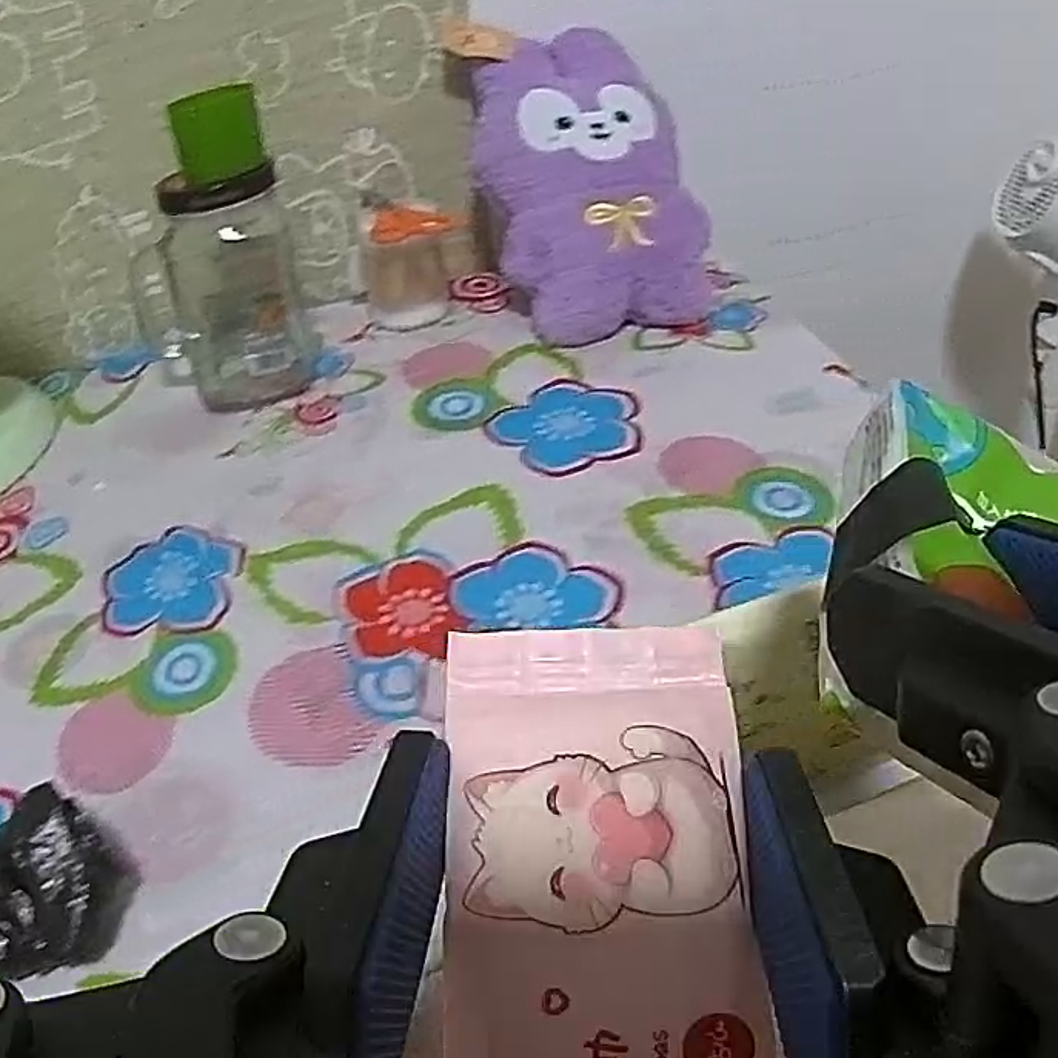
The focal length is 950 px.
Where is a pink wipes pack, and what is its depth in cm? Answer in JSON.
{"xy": [607, 1023], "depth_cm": 10.1}
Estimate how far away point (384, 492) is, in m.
0.468
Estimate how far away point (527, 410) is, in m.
0.523
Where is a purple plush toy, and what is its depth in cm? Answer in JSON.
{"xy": [607, 237], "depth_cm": 56.0}
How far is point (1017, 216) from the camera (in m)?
0.683
